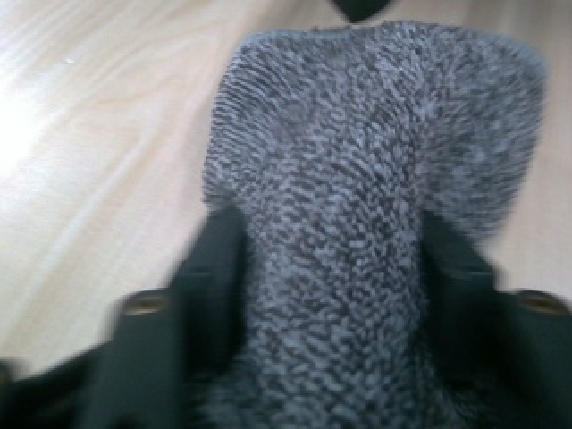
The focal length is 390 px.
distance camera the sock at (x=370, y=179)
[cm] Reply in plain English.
The camera sees the sock at (x=370, y=179) at a depth of 8.4 centimeters.
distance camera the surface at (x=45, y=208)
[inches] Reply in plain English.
Looking through the camera, the surface at (x=45, y=208) is about 4.8 inches away.
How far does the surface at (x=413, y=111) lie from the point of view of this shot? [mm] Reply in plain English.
The depth of the surface at (x=413, y=111) is 93 millimeters.
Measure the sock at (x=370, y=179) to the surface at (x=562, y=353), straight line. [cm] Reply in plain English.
distance from the sock at (x=370, y=179) to the surface at (x=562, y=353) is roughly 4.5 centimeters
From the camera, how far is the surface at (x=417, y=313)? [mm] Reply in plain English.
From the lens, the surface at (x=417, y=313) is about 77 millimeters away.
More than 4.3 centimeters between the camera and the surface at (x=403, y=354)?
yes
